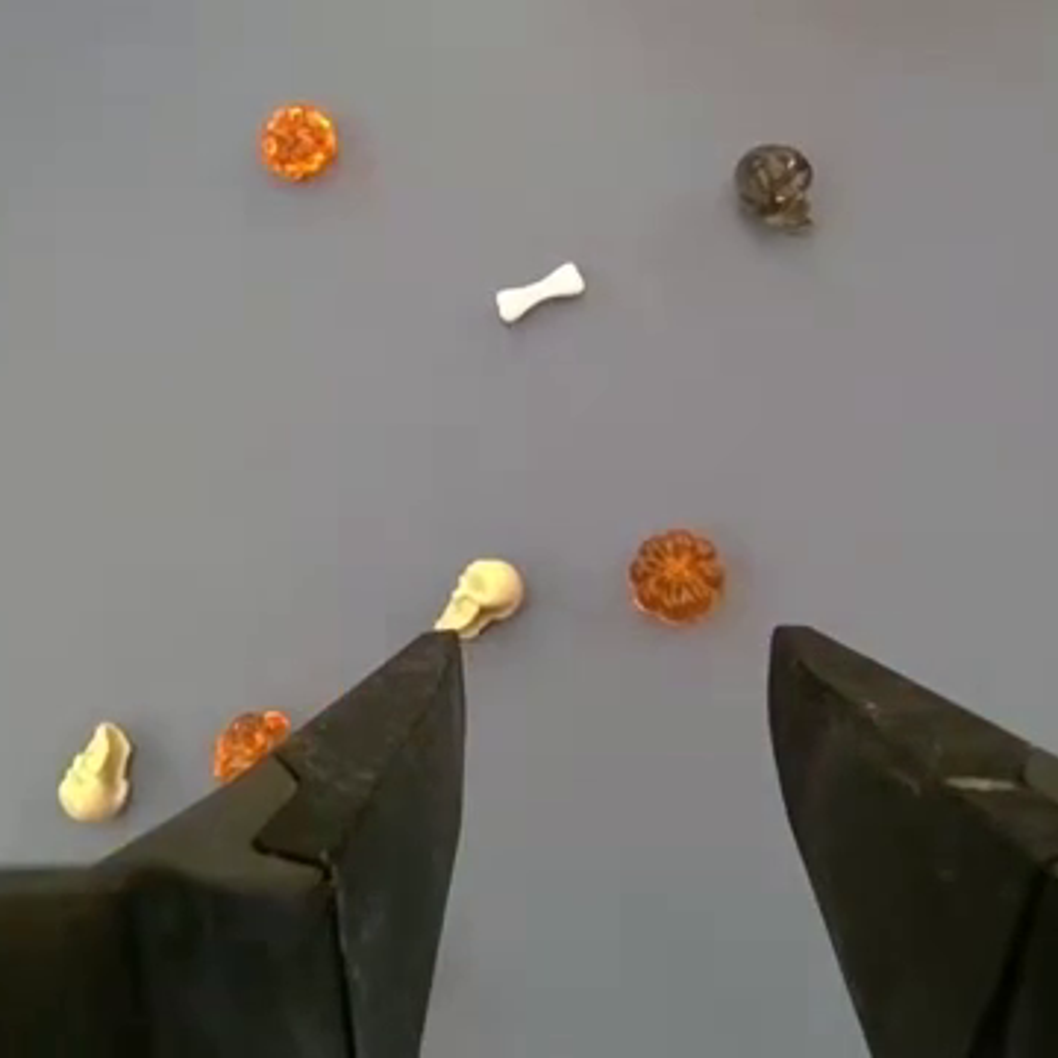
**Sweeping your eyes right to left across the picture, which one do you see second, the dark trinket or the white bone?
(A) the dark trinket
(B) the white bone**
B

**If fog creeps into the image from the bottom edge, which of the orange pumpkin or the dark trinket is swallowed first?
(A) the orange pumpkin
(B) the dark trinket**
A

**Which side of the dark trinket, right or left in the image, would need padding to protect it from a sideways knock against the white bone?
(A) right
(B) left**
B

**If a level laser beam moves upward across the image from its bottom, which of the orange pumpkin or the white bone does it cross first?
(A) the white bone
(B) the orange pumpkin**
B

